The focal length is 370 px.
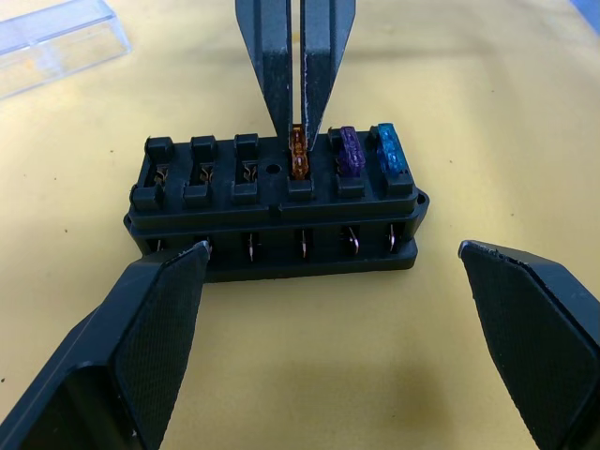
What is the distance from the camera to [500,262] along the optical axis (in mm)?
80

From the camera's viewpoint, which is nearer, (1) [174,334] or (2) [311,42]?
(1) [174,334]

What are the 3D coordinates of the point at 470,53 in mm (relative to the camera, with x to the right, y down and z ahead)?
(95, -94, 204)

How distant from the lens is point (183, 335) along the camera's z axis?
0.08 m

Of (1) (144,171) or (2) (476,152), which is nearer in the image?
(1) (144,171)

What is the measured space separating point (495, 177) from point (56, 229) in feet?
0.58

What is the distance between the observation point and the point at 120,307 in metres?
0.06

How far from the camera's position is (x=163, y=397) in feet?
0.23

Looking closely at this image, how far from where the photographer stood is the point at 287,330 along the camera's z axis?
11.7 centimetres

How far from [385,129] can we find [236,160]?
51 millimetres

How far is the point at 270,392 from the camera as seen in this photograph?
0.346 feet

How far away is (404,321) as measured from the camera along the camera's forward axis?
11.7 cm

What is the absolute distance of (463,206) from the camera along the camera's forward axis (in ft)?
0.47

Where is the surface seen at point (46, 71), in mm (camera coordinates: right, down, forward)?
(-144, -86, 208)

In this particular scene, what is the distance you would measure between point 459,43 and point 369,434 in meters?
0.21

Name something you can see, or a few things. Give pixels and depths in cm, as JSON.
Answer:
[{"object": "purple fuse", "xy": [348, 150], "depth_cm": 11.5}, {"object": "tan fuse", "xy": [297, 162], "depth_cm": 11.9}, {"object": "black fuse box", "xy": [281, 219], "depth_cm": 11.7}, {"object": "blue fuse", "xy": [387, 148], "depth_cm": 11.7}]

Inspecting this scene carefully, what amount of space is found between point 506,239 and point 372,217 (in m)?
0.05

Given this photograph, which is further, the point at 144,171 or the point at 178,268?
the point at 144,171
